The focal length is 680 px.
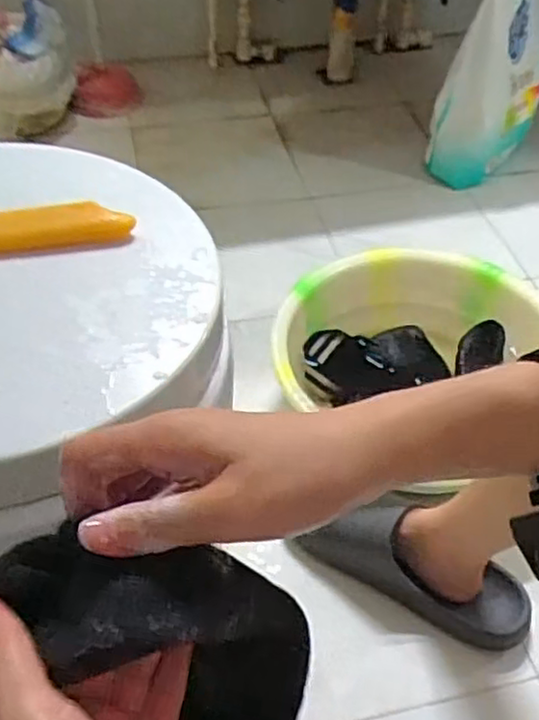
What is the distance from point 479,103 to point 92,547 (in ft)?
3.711

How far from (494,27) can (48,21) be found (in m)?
0.690

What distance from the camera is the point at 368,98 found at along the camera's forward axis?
139.6 centimetres

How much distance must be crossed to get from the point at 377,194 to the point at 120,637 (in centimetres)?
109.8

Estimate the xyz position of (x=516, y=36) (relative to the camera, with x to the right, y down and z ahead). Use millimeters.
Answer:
(397, -517, 1147)

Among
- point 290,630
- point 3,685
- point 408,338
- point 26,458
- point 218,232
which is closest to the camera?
point 3,685

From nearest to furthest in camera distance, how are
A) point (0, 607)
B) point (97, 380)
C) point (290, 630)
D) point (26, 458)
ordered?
point (0, 607) → point (290, 630) → point (26, 458) → point (97, 380)

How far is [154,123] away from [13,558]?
43.88 inches

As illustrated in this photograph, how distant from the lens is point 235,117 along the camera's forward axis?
4.157 ft

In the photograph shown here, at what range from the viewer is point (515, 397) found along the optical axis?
261 mm

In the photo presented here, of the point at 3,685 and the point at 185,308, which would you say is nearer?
the point at 3,685

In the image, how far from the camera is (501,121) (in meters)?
1.229

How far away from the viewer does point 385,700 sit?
67.4 cm

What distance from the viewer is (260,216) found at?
1195mm

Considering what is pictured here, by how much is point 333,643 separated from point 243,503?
1.747ft

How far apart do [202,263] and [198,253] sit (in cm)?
1.0

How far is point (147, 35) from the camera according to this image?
138.4cm

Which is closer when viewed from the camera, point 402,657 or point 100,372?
point 100,372

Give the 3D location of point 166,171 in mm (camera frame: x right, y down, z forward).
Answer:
(-176, -318, 1185)

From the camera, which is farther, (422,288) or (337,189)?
(337,189)

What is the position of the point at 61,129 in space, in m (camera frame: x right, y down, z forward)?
(-0.345, -0.378, 1.159)

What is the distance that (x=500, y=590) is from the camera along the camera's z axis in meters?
0.723

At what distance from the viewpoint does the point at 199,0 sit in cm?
128.7
